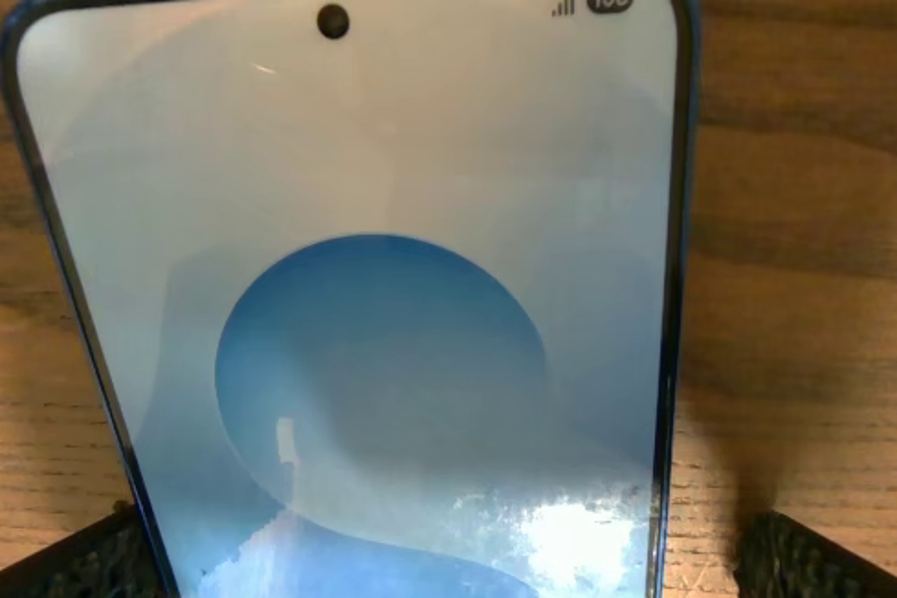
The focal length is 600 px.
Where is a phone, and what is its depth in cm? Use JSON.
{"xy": [364, 182], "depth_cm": 7.1}
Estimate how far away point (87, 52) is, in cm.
6.5
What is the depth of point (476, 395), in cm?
8.1
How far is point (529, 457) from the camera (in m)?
0.09
